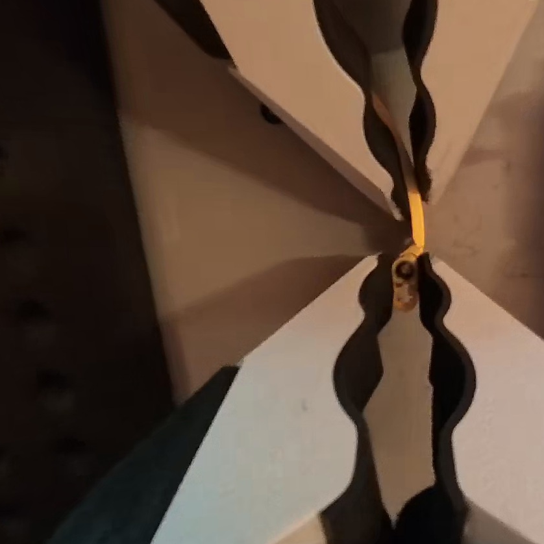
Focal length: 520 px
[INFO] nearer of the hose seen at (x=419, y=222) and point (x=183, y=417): Point (x=183, y=417)
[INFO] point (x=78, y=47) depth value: 162 mm
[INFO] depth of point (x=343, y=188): 167 mm
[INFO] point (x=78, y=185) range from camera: 166 mm
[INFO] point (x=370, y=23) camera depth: 156 mm
